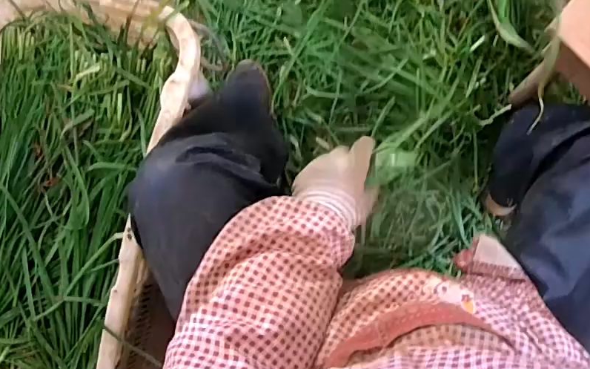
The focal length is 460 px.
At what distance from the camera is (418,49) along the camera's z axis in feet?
2.44

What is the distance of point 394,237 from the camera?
769 millimetres

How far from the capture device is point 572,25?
459mm

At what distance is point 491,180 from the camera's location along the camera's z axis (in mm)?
779

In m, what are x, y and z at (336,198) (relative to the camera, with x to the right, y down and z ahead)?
(0.043, 0.015, 0.476)

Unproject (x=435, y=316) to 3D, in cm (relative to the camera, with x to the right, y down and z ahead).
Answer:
(11.5, 11.8, 36.9)

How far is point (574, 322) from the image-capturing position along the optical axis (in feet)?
1.29

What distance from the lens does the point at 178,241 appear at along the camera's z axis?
0.42 m

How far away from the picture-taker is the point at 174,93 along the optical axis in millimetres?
547

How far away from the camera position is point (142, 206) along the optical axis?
0.44 meters

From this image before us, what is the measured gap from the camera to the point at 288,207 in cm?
45.3

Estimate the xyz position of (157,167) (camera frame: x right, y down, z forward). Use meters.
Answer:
(-0.138, -0.012, 0.443)
